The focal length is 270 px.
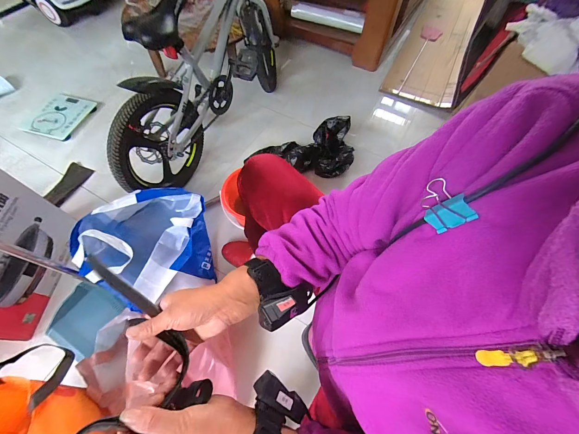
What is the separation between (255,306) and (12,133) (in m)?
1.485

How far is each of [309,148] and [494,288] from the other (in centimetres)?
93.1

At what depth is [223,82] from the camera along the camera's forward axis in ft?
3.256

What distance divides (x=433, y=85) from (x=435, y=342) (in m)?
1.701

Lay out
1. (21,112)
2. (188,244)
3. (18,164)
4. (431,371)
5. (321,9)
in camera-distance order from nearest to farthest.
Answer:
1. (431,371)
2. (188,244)
3. (18,164)
4. (21,112)
5. (321,9)

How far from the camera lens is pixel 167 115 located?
106.5cm

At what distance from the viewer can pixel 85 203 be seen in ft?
3.384

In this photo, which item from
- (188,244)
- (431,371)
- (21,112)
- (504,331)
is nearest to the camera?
(504,331)

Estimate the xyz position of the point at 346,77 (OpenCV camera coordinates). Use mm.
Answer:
(326, -795, 1510)

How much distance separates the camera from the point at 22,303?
2.517 feet

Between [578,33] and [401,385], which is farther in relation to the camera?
[578,33]

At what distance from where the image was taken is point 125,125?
750 millimetres

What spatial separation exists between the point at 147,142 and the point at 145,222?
276 mm

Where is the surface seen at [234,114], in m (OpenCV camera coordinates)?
(-0.273, -0.511, 1.322)

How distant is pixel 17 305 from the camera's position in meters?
0.757

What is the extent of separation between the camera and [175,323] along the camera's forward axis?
1.086 feet

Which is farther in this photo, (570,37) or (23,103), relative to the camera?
(23,103)

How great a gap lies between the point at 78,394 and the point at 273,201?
2.115 ft

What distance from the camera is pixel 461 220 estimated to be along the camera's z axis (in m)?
0.208

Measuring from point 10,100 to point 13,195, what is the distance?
92.0 centimetres

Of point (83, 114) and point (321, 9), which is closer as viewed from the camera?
point (83, 114)

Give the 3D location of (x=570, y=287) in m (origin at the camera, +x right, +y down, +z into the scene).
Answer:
(0.114, 0.028, 0.107)

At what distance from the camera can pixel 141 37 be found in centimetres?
69.5
